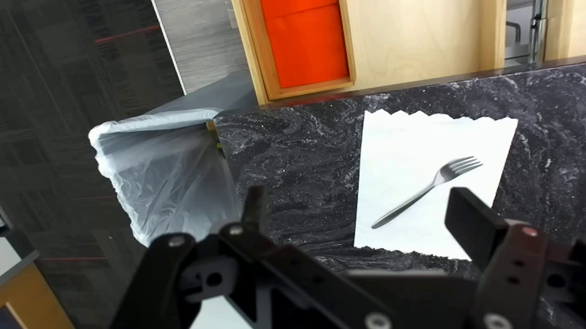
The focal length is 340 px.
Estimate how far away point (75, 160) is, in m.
1.907
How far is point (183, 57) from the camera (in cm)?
152.1
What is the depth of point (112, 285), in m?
2.362
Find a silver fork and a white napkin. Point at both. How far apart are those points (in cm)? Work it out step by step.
Silver fork: at (460, 166), depth ≈ 48.1 cm
White napkin: at (412, 143), depth ≈ 48.2 cm
Offset in the image plane ≈ 7.6 cm
Depth offset = 48.2 - 48.1 = 0.1 cm
Straight-line distance = sqrt(offset in the image plane^2 + depth offset^2) = sqrt(7.6^2 + 0.1^2) = 7.6 cm
